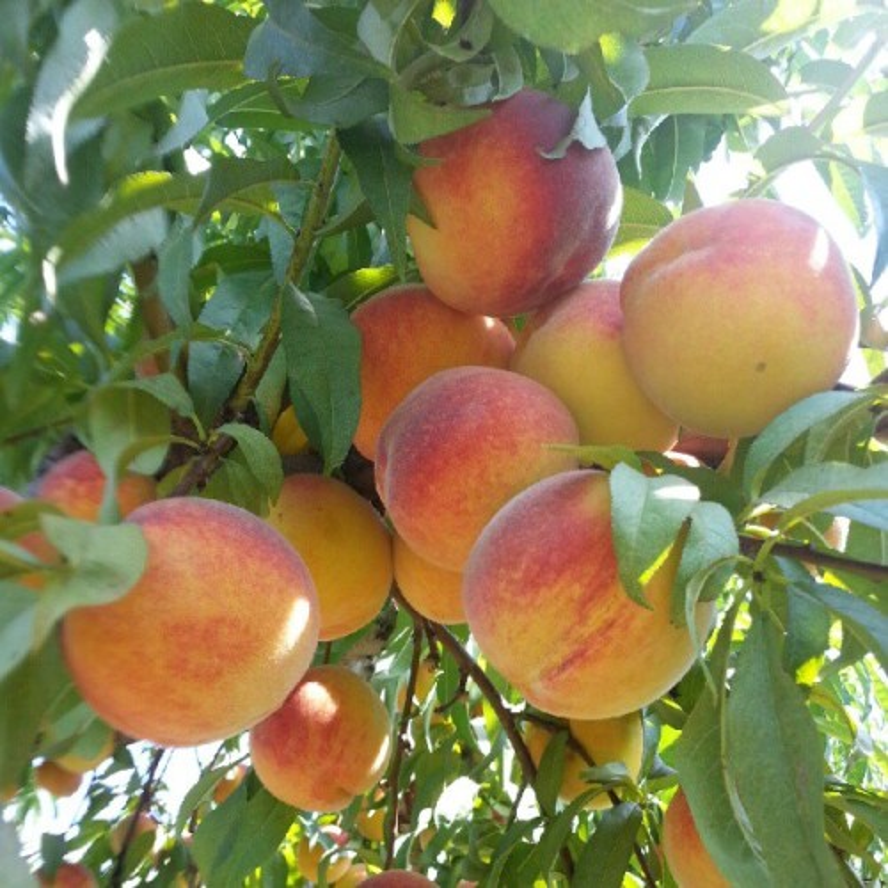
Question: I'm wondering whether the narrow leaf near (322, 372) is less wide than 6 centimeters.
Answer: Yes.

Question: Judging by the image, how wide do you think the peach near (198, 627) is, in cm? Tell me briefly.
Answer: About 8 centimeters, judging by the image.

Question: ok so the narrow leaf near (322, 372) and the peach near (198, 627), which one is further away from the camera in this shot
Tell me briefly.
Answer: The narrow leaf is deeper.

